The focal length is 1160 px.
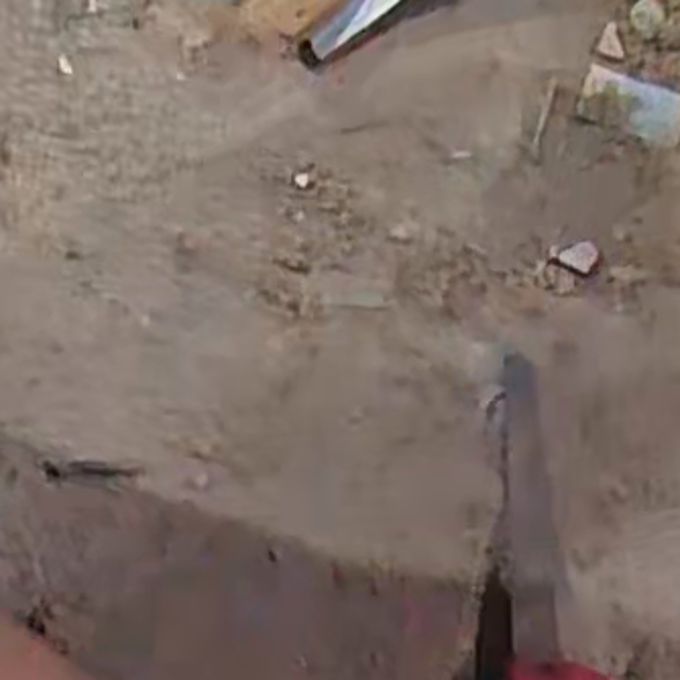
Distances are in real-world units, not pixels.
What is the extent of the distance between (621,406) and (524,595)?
0.103 meters

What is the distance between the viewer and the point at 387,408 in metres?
0.563

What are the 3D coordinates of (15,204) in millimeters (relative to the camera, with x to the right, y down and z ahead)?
(-169, -70, 629)

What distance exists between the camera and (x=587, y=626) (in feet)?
1.732

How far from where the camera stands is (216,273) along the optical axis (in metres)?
0.604

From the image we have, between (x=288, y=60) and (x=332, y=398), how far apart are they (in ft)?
0.608

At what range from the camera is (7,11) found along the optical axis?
2.247ft

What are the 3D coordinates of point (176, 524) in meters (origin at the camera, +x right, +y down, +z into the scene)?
(-0.079, 0.089, 0.564)

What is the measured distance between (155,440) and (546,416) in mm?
191

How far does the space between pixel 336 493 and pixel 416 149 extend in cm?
18.2

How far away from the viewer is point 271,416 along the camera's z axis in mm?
571

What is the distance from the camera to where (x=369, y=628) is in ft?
1.771

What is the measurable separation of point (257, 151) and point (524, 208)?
143mm

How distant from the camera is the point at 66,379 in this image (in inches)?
23.28

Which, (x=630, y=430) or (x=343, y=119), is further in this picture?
(x=343, y=119)

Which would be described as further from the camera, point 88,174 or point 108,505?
point 88,174

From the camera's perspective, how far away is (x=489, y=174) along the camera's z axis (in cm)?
59.9

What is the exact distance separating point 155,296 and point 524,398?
0.194 metres

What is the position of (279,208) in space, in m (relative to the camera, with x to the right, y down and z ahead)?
(-0.031, -0.067, 0.611)

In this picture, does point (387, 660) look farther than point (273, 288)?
No

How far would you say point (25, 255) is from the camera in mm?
620
